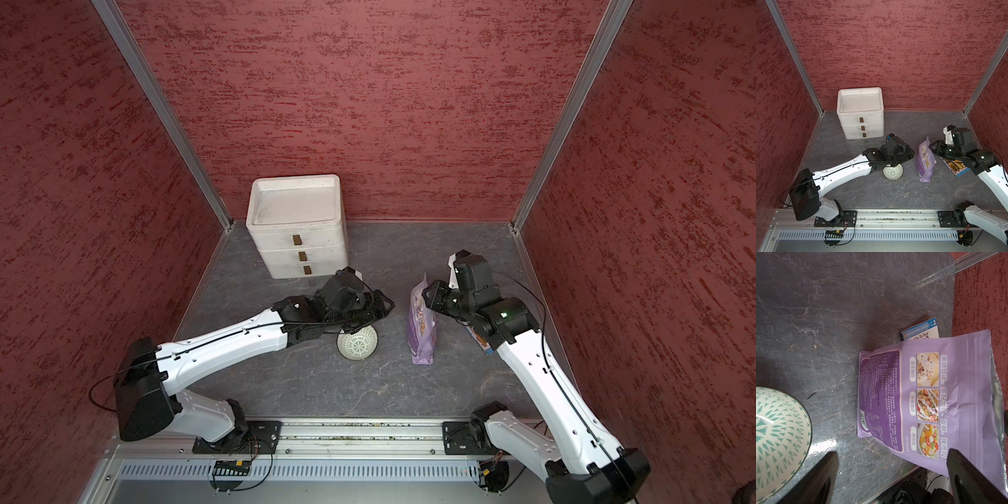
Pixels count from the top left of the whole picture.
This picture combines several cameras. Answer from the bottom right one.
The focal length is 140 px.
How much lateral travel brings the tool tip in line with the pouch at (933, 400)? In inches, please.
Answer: 1.9 inches right
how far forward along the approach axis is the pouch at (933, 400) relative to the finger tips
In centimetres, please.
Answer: 8.1 centimetres
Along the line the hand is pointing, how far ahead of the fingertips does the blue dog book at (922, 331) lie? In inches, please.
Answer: 14.2 inches
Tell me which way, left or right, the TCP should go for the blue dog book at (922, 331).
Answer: right
